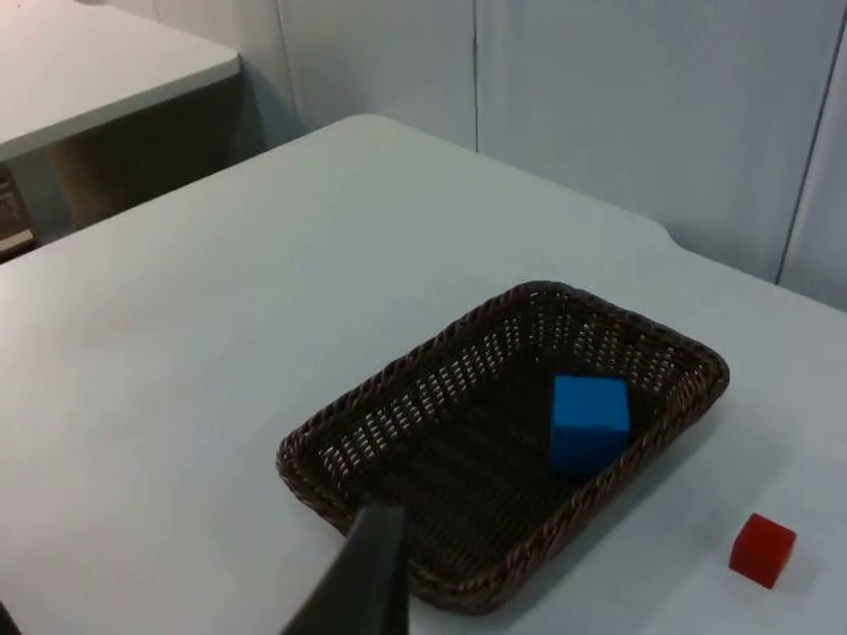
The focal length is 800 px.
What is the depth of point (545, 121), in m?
0.908
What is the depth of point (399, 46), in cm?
102.3
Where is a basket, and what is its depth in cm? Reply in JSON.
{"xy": [437, 384], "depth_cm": 62.3}
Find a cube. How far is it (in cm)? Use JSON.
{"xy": [589, 421], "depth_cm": 54.6}
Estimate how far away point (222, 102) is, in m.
1.415
